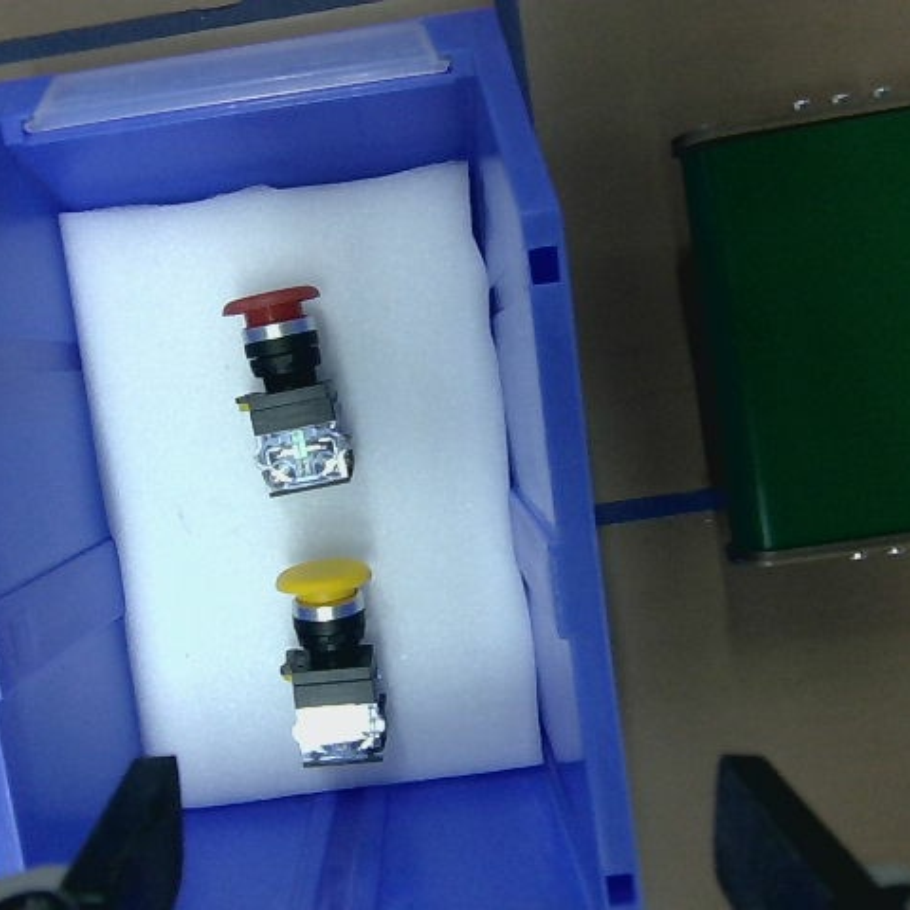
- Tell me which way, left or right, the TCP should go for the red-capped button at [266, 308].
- Left.
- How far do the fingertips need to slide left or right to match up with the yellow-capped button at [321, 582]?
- For the yellow-capped button at [321, 582]: 4.0 centimeters left.
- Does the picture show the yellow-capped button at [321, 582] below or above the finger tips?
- The yellow-capped button at [321, 582] appears above the finger tips in the picture.
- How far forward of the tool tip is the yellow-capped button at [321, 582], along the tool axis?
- I'd say 18.5 centimeters.
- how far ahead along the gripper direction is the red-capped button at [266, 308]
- 18.4 centimeters in the pointing direction.
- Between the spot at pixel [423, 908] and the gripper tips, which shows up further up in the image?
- In the image, the gripper tips appear further up.
